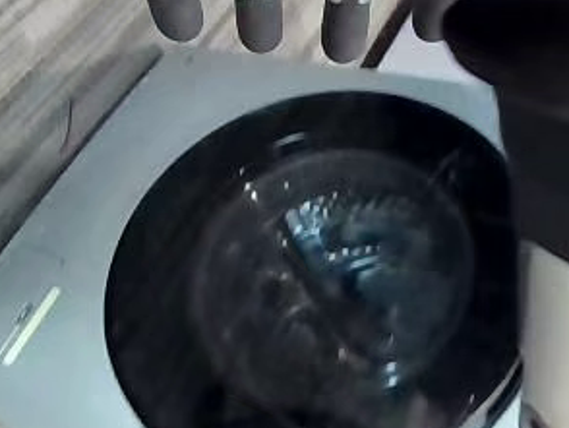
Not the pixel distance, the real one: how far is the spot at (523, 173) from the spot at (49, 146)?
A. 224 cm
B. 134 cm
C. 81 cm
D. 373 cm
C
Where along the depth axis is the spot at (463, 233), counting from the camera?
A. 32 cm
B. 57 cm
B
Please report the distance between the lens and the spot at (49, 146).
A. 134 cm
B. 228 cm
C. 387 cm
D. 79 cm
D
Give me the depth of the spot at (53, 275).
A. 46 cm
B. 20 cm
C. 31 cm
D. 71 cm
D
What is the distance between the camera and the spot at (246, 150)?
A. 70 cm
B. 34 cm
A
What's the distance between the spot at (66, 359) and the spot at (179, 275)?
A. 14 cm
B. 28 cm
A
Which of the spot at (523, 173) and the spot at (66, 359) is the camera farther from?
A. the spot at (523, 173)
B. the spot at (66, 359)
B
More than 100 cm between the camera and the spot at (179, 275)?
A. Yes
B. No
B
